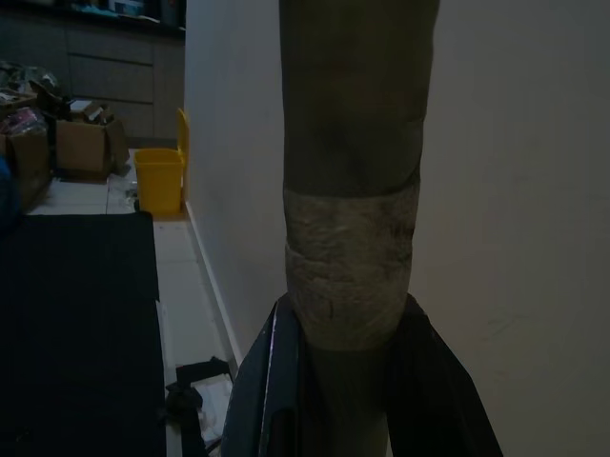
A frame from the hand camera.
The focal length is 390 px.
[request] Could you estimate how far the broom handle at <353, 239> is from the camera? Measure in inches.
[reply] around 2.8 inches
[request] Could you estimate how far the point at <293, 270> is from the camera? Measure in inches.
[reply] around 3.0 inches
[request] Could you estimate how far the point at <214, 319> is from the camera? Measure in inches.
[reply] around 47.1 inches
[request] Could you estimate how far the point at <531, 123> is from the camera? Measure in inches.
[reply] around 10.1 inches
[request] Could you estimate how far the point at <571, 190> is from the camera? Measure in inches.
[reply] around 9.3 inches
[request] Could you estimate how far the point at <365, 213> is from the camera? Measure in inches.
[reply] around 2.7 inches
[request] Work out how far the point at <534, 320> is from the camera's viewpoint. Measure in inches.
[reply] around 10.2 inches
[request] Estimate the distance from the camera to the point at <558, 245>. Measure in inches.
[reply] around 9.6 inches
